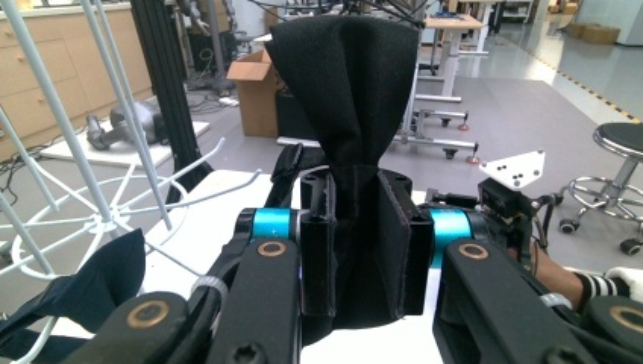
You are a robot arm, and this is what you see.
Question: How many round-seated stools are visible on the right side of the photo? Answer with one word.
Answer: One

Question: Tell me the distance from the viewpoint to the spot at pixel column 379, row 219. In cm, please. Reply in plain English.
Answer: As far as I can tell, the spot at pixel column 379, row 219 is 9.7 centimeters from the camera.

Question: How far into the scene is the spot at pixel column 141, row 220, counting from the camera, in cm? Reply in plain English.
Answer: Relative to the camera, the spot at pixel column 141, row 220 sits at a depth of 156.4 centimeters.

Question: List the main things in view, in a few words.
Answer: Gripper, dark fabric, white wire rack, cardboard box, stool, wooden drawers

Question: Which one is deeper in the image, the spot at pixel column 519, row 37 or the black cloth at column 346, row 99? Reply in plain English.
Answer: Between the black cloth at column 346, row 99 and the spot at pixel column 519, row 37, the one lying at greater depth is the spot at pixel column 519, row 37.

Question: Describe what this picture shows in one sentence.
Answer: A black robotic gripper with blue accents holds a piece of dark fabric above a white surface in a workshop or lab, with a white wire rack on the left.

